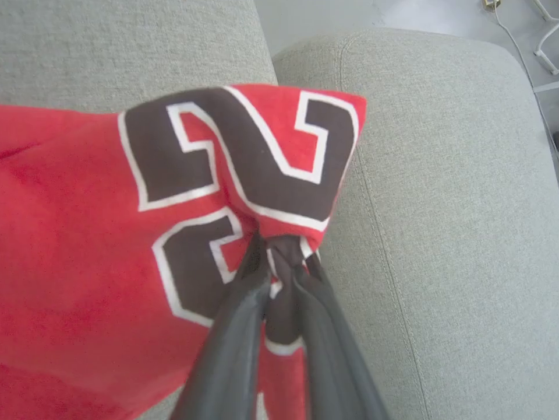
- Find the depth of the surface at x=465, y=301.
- Close to 34.8 cm.
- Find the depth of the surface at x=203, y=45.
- Close to 17.3 cm.
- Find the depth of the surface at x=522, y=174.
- Close to 41.5 cm.
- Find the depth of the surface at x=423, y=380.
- Close to 32.2 cm.
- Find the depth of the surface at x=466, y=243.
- Close to 34.9 cm.
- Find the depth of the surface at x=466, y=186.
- Close to 35.0 cm.
